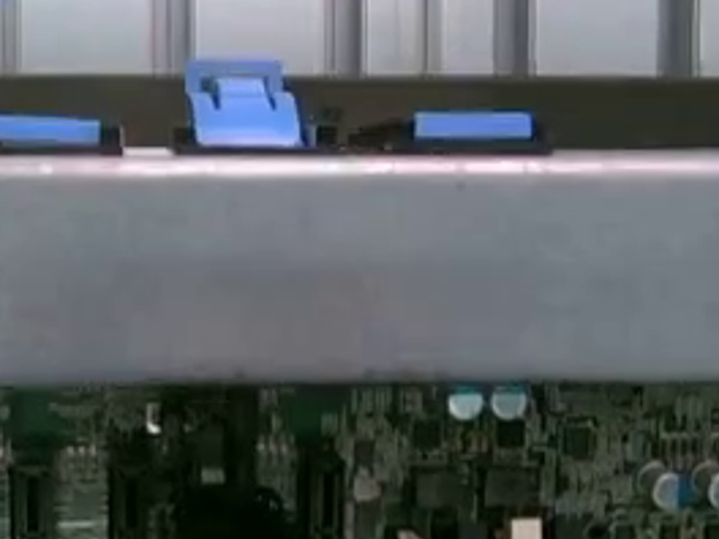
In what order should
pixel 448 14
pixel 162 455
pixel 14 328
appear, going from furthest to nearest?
pixel 448 14 → pixel 162 455 → pixel 14 328

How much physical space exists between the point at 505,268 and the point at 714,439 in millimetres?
188

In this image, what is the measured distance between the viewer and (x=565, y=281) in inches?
3.29

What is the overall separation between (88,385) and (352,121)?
0.164 meters

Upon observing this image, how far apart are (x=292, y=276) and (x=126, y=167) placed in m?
0.015

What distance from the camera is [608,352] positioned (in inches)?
3.34

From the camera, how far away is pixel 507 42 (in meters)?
0.257

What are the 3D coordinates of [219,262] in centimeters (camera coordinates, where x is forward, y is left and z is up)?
(7.8, 1.0, 0.1)

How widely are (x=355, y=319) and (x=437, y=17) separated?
0.601ft

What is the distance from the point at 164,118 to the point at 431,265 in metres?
0.157

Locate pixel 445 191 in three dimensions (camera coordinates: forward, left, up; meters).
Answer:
(0.081, -0.006, 0.006)

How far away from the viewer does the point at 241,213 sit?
7.8 centimetres

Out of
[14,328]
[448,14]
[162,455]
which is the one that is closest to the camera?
[14,328]

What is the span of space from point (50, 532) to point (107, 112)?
91 millimetres

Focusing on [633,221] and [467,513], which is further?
[467,513]

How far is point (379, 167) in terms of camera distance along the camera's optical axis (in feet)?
0.263

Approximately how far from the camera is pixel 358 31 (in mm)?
249

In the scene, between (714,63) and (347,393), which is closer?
(347,393)

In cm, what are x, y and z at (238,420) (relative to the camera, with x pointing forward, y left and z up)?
(23.2, 2.6, -3.2)

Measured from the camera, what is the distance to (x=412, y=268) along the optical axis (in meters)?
0.081

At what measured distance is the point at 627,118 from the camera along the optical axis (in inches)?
9.76

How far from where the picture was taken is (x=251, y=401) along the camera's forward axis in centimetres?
23.2

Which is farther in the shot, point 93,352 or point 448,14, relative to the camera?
point 448,14
